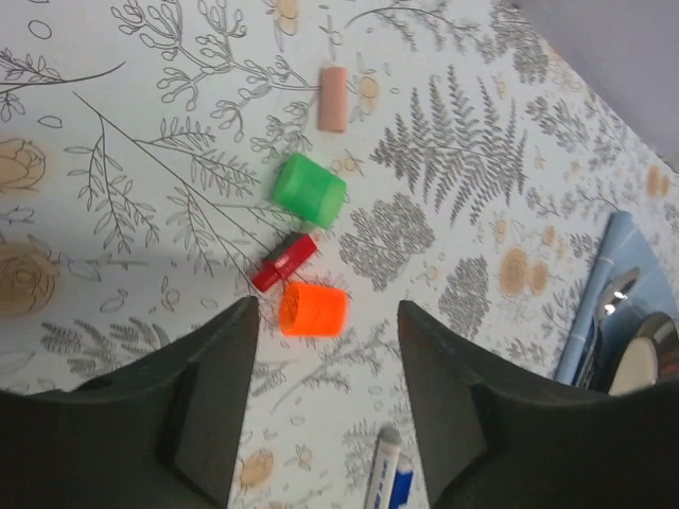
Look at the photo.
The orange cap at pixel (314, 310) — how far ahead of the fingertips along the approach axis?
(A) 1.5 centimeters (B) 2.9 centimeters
B
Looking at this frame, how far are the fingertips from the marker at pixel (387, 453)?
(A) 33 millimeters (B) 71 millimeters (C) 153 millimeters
C
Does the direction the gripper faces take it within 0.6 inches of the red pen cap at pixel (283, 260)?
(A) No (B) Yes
A
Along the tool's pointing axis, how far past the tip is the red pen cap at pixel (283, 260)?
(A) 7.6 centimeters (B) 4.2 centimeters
B
